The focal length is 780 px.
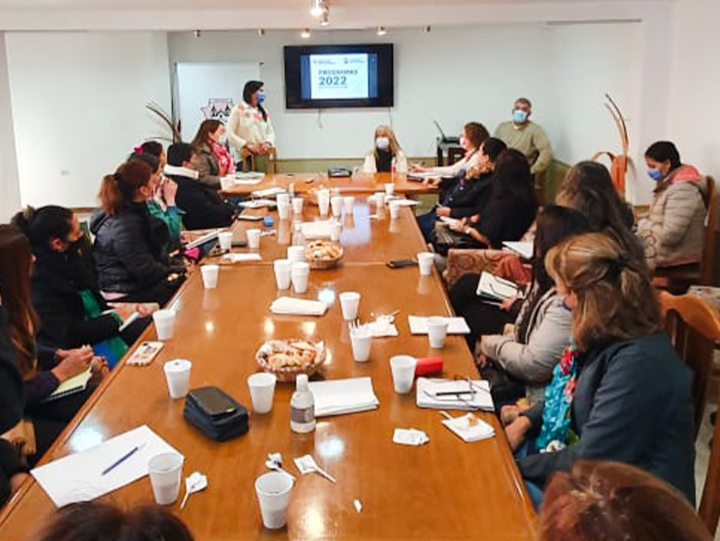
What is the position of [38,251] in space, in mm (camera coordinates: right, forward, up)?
(-1241, 2952, 73)

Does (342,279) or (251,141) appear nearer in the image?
(342,279)

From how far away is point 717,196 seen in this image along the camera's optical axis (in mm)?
4982

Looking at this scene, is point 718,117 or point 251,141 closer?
point 718,117

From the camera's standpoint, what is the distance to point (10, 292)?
2.40 metres

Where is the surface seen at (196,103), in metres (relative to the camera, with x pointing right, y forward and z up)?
(-2.00, 9.40, 2.03)

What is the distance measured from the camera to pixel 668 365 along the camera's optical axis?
185cm

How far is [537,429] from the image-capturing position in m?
2.42

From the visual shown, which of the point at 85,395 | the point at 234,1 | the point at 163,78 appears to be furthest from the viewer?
the point at 163,78

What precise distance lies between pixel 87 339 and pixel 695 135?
432cm

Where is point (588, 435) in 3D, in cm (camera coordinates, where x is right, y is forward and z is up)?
(54, 187, -39)

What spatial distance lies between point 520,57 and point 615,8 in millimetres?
3666

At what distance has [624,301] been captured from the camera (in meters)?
1.91

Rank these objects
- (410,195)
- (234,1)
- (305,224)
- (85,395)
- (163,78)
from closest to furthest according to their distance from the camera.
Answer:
(85,395), (305,224), (234,1), (410,195), (163,78)

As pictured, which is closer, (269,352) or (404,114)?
(269,352)

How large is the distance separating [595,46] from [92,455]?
7145mm

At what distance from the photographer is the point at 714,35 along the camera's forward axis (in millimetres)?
5148

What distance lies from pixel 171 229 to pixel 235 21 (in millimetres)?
2180

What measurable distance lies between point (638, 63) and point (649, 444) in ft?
15.6

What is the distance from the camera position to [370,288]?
10.5 feet

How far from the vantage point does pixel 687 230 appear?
4.72m

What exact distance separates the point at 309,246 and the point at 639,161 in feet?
11.4

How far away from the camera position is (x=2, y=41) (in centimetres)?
616
